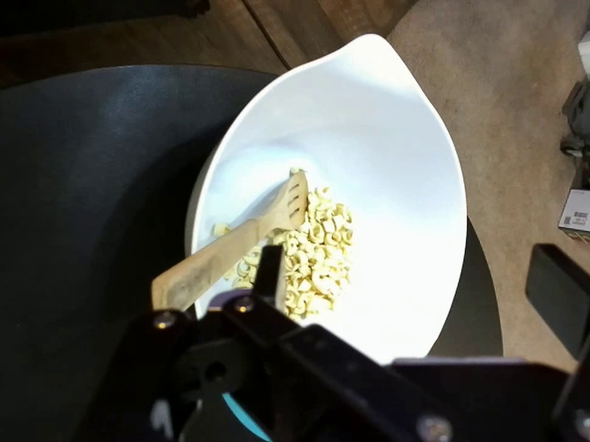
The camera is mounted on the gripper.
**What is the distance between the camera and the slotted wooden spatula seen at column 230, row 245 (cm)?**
31.6

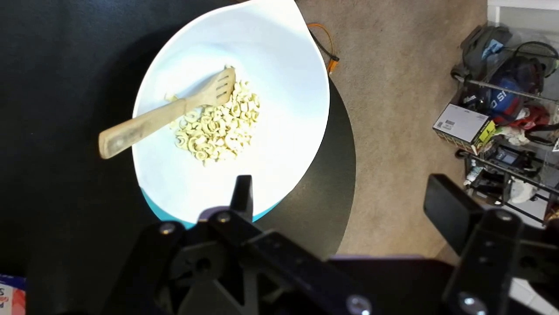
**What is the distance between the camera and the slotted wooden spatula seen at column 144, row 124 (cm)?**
33.4

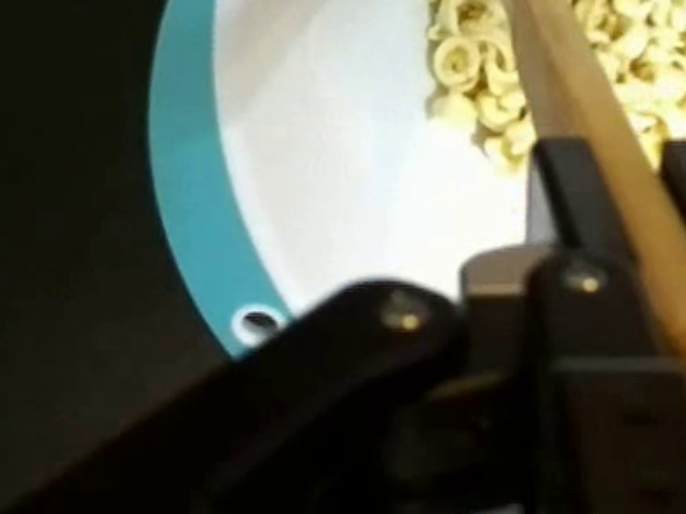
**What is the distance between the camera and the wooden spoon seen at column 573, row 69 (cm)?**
18.6

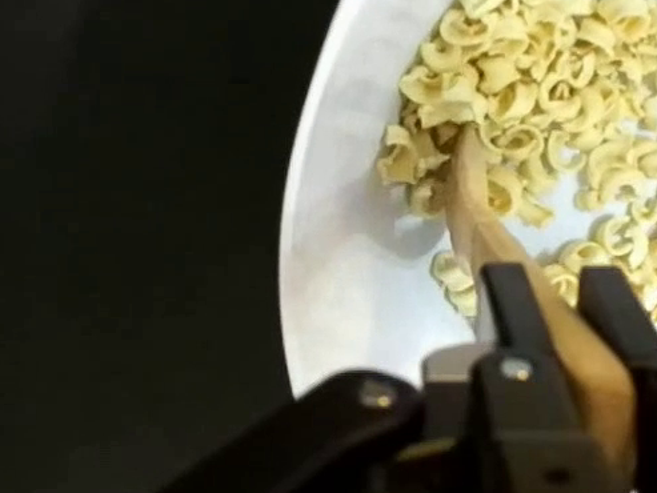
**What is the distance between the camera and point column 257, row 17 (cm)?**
40.1

